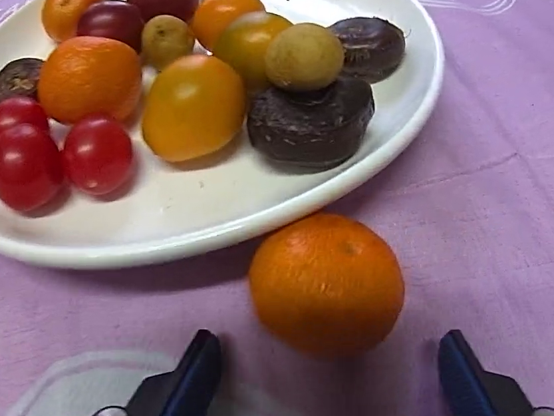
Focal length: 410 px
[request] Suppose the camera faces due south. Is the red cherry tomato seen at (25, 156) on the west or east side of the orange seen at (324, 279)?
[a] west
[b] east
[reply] [b]
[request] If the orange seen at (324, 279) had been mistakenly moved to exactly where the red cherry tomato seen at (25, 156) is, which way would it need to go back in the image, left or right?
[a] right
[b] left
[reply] [a]
